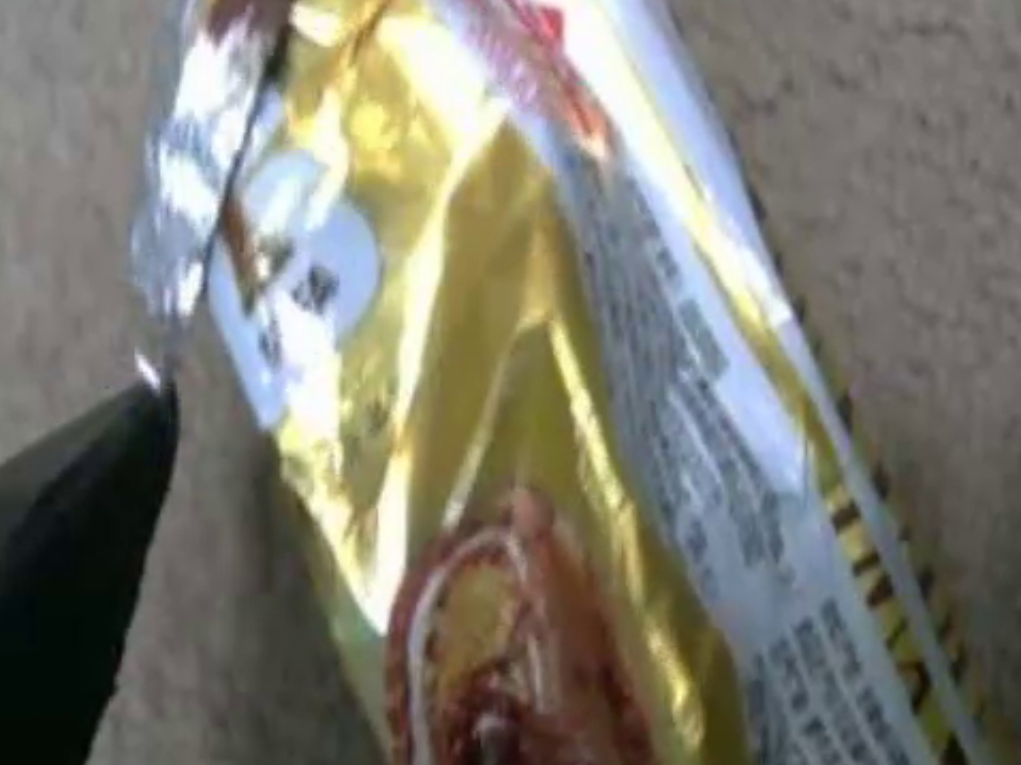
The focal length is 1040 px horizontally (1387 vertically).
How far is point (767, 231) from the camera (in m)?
0.129
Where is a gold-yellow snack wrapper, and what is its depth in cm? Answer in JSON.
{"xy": [564, 492], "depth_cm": 10.6}
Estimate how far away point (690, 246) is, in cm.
12.5
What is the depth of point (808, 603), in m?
0.119
